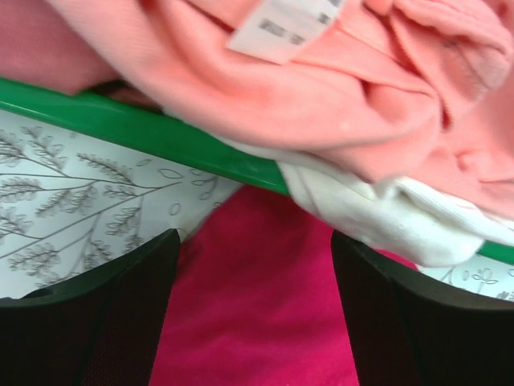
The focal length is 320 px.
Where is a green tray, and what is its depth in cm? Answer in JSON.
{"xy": [90, 114], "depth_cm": 8.3}
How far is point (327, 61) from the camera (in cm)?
8.3
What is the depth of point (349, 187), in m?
0.099
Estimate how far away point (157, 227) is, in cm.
15.1
